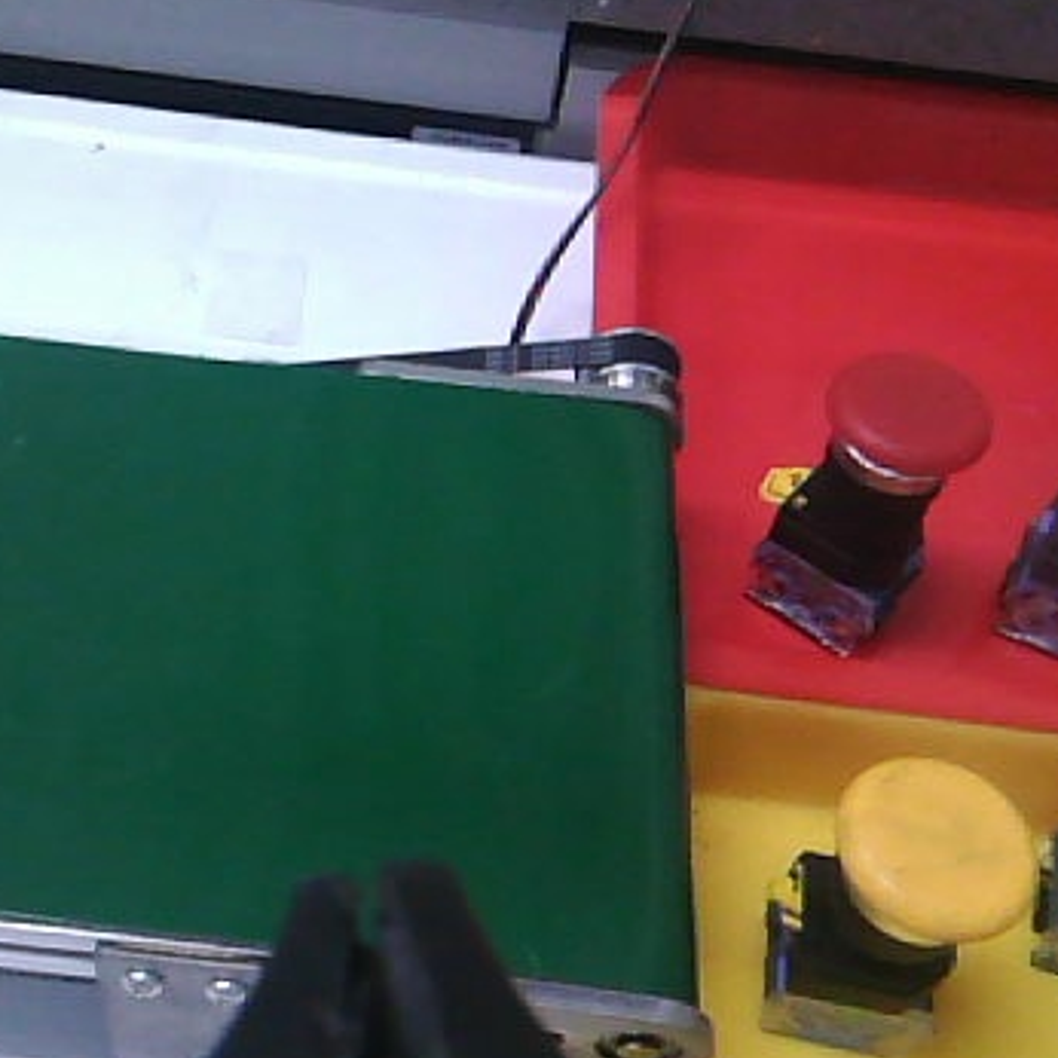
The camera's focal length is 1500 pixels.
Prompt: If the photo were rotated a quarter turn clockwise, would the red tray at (802,218) end up nearer the bottom or top?
Response: bottom

Prompt: Would the centre of the photo get closer to the round yellow mushroom-cap push button at (937,851) if the round yellow mushroom-cap push button at (937,851) were nudged slightly leftward?
Response: yes

Prompt: To look directly at the round yellow mushroom-cap push button at (937,851), should a person facing the camera head-on turn right or left?
Response: left

